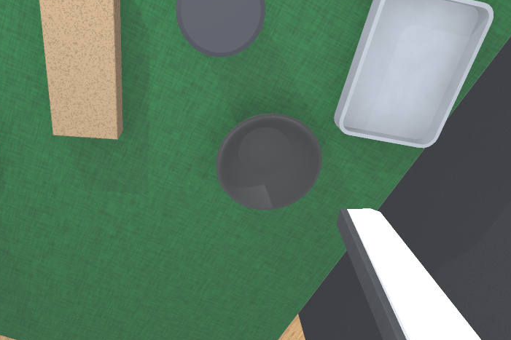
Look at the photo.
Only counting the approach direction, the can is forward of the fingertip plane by 23.3 cm.
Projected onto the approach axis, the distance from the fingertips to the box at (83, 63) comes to 31.6 cm.
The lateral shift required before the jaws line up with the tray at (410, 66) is 23.8 cm right.
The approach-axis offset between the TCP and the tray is 33.9 cm.
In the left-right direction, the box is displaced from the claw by 10.5 cm left.
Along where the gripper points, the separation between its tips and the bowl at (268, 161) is 32.0 cm.
